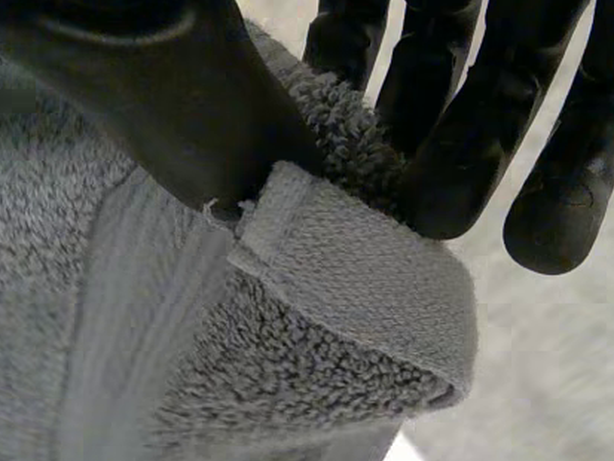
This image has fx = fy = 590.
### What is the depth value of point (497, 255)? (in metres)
0.648 m.

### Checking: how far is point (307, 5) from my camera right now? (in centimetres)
78.0 cm.

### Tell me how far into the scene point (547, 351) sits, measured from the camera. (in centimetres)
61.7 cm.

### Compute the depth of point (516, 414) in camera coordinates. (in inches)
24.9 in.

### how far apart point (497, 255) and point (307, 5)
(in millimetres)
405 mm.

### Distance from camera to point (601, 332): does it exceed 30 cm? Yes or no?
Yes.

